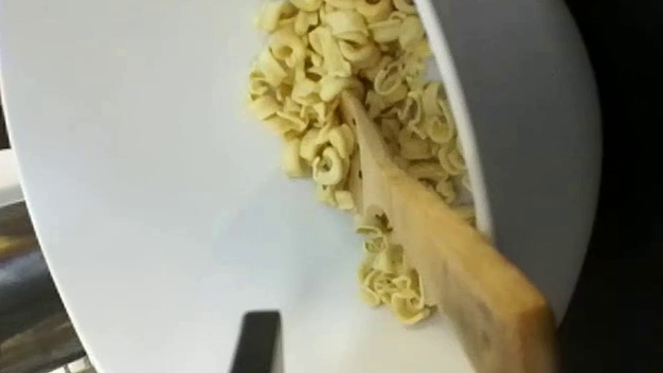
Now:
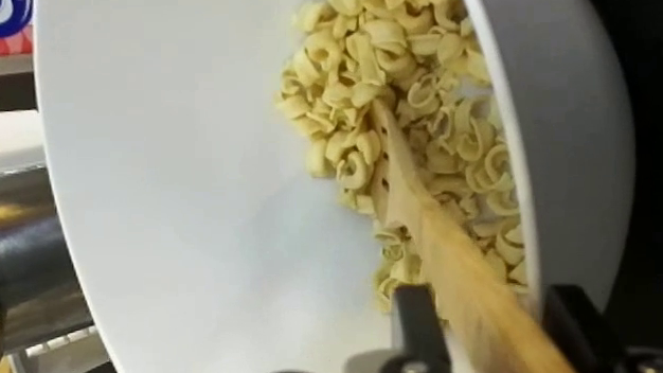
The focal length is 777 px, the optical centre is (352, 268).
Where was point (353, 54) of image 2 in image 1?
[317, 48]
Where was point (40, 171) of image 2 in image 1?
[23, 200]
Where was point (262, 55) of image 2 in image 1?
[227, 59]
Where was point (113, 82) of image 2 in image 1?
[80, 95]
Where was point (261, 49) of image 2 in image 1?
[226, 53]
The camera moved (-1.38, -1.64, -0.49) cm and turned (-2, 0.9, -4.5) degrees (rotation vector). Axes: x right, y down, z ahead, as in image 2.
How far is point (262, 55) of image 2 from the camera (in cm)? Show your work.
In image 1: (227, 59)
Lens distortion: small
Corrected for the turn = (227, 59) rotated by (2, -0.9, 4.5) degrees = (231, 19)
Shift in y = 19 − 55 = -36 px
Pixels from centre = 19 − 268 = -249 px
Depth = (focal length × move down − pixels from centre × move ahead) / shift = (777 × (-1.64) − (-249) × (-0.49)) / (-36) = (-1274.28 − 122.01) / (-36) = -1396.29 / (-36) = 38.8 cm
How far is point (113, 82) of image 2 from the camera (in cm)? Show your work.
In image 1: (80, 95)
Lens distortion: small
Corrected for the turn = (80, 95) rotated by (2, -0.9, 4.5) degrees = (79, 44)
Shift in y = 44 − 82 = -38 px
Pixels from centre = 44 − 268 = -224 px
Depth = (focal length × move down − pixels from centre × move ahead) / shift = (777 × (-1.64) − (-224) × (-0.49)) / (-38) = (-1274.28 − 109.76) / (-38) = -1384.04 / (-38) = 36.4 cm
